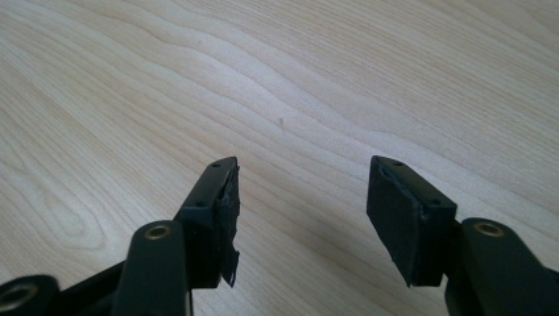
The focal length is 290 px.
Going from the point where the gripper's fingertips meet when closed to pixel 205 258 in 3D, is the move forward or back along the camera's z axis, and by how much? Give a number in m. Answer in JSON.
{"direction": "back", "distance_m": 0.041}

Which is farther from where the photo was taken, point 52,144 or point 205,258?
point 52,144

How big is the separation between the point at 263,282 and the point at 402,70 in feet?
0.43

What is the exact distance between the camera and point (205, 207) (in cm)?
6.9

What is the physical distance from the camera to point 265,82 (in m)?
0.16

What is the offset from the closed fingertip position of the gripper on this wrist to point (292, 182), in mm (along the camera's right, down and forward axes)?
(-2, 6, 31)

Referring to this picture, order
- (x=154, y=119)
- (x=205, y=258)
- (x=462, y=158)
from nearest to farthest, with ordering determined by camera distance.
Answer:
1. (x=205, y=258)
2. (x=462, y=158)
3. (x=154, y=119)

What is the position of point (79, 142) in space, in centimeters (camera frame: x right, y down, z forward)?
(-11.2, -0.8, 16.0)

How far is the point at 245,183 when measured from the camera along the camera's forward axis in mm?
145

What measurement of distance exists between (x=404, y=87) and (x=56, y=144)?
197 mm

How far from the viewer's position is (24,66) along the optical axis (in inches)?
7.17

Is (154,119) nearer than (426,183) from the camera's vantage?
No

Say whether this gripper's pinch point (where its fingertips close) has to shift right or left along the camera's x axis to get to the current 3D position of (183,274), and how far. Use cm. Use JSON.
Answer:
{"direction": "left", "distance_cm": 2.7}

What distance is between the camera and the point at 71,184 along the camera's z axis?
152 millimetres

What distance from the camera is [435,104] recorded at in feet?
0.49

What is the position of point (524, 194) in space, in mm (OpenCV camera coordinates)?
(114, 17, 133)

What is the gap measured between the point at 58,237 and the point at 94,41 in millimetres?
123

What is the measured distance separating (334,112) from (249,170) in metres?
0.05

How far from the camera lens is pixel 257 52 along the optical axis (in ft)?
0.56

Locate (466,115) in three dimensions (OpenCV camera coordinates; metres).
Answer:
(0.096, -0.022, 0.147)

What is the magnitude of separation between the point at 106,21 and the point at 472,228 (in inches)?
8.96

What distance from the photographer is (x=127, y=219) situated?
14.4 centimetres

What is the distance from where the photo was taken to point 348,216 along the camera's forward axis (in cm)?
13.6

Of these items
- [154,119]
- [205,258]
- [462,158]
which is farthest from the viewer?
[154,119]

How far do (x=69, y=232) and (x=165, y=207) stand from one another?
5.0 centimetres

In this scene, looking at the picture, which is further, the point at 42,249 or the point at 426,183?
the point at 42,249

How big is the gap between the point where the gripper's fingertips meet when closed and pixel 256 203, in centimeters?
3.8
